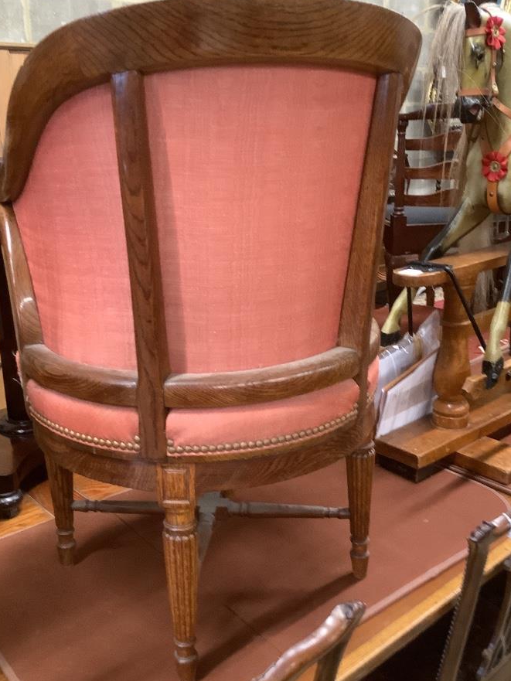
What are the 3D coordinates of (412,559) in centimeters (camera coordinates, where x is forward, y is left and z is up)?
(129, -29, -41)

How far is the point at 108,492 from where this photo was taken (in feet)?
5.09

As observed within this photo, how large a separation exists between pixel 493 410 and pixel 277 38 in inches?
50.5

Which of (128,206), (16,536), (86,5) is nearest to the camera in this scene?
(128,206)

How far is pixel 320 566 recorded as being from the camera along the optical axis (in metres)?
1.26

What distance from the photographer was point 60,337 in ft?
3.16

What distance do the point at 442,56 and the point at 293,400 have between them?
3.44ft

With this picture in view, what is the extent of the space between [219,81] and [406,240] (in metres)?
1.79

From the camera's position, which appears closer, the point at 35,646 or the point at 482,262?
the point at 35,646

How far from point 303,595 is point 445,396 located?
0.69 m

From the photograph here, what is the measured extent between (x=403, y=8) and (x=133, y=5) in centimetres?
333

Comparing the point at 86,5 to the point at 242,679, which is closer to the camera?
the point at 242,679

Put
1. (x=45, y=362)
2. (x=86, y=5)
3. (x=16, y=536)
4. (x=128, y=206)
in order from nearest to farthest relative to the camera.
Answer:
(x=128, y=206), (x=45, y=362), (x=16, y=536), (x=86, y=5)

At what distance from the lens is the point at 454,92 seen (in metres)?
1.60

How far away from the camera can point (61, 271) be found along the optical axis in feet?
3.04

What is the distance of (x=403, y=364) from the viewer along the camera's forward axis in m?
1.72

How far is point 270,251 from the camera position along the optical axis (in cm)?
88

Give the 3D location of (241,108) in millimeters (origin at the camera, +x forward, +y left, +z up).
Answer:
(798, 16, 266)

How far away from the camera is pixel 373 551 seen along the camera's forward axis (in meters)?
1.32

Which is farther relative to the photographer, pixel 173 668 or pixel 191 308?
pixel 173 668

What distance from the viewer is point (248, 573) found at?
4.13 feet

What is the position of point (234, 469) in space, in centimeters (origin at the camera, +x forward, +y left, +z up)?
(92, 3, -17)

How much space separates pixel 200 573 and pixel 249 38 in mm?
909
